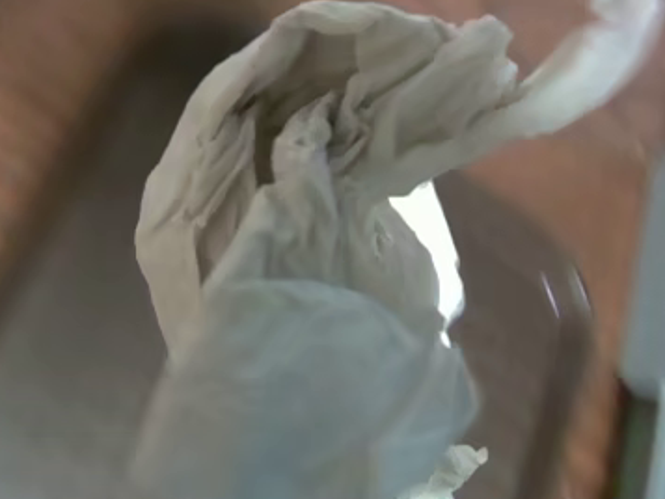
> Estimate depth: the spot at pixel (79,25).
About 241 mm.
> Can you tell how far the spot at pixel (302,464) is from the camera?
About 75 mm.
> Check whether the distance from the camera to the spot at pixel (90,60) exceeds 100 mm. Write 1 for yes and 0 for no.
1
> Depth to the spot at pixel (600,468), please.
About 391 mm.
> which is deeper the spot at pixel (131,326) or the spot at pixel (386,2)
The spot at pixel (386,2).
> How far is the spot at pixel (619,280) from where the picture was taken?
About 414 mm.
